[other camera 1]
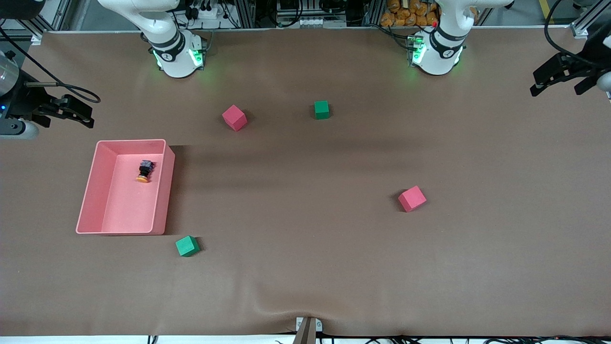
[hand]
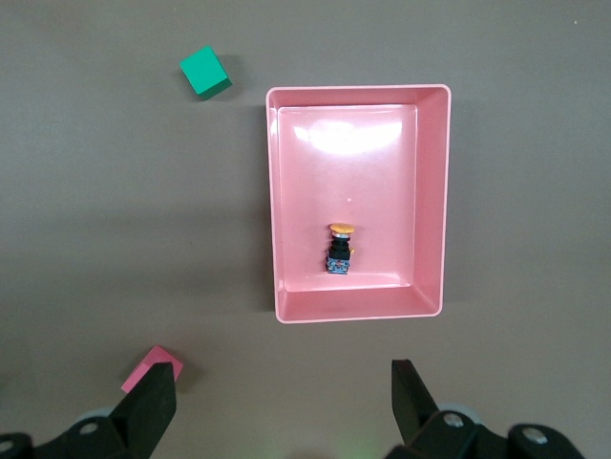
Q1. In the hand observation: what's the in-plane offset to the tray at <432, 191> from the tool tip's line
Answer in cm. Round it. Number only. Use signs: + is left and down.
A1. -20, -7

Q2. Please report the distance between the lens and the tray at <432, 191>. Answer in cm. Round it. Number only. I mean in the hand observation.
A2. 54

